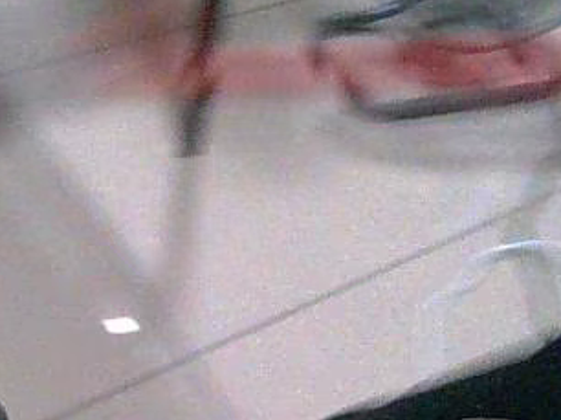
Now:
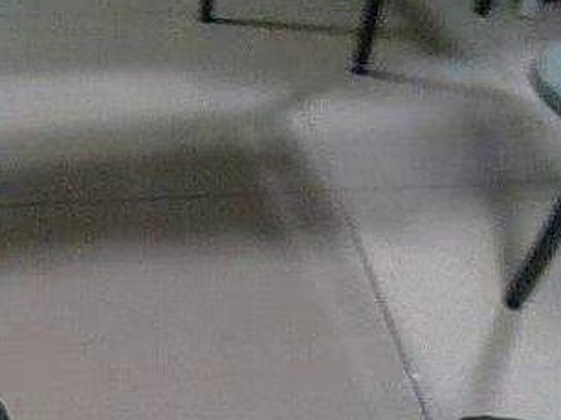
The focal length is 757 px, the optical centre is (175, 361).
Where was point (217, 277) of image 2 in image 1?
out of view
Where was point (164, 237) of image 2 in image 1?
out of view
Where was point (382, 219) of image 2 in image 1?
[47, 96]
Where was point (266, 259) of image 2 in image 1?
out of view
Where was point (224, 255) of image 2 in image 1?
out of view
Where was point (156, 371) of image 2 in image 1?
out of view
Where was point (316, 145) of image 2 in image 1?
out of view
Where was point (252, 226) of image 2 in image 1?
out of view
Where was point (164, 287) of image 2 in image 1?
out of view
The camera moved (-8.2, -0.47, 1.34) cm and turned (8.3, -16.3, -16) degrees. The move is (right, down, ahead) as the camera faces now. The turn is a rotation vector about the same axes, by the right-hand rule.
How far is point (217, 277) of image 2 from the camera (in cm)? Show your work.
Same point in image 1: out of view, so can't triangulate
Depth ≈ 98.0 cm
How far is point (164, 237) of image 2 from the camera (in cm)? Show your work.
Same point in image 1: out of view, so can't triangulate
Depth ≈ 101.8 cm
